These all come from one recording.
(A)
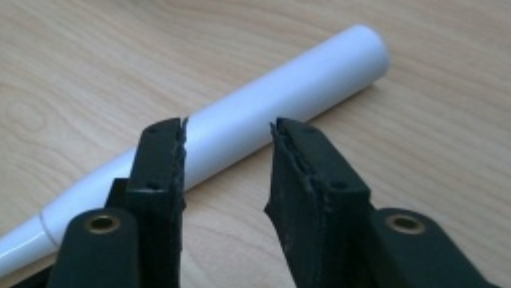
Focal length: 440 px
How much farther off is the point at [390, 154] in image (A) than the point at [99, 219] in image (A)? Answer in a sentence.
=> The point at [390, 154] in image (A) is 11.5 cm farther back.
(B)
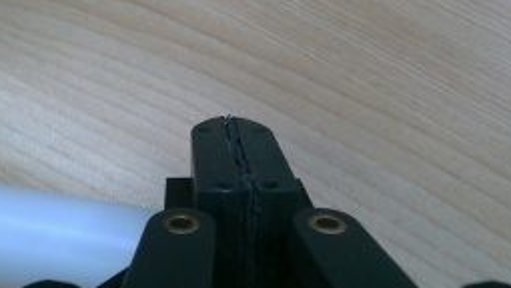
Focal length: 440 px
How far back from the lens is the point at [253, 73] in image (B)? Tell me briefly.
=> Roughly 14.7 cm.
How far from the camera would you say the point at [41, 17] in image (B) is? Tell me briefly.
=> Roughly 14.4 cm from the viewpoint.
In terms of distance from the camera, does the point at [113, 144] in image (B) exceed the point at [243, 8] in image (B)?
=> no
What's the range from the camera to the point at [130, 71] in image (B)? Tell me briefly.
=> Roughly 14.1 cm from the viewpoint.
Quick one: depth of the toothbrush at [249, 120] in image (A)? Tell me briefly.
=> 16.9 cm or so.
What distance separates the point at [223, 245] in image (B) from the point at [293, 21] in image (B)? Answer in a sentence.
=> I'd say 10.3 cm.
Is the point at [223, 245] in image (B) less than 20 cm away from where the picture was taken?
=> yes
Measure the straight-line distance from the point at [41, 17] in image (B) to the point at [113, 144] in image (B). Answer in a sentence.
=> My estimate is 5.8 cm.
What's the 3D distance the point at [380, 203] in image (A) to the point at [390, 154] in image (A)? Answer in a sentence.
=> It's about 2.2 cm.
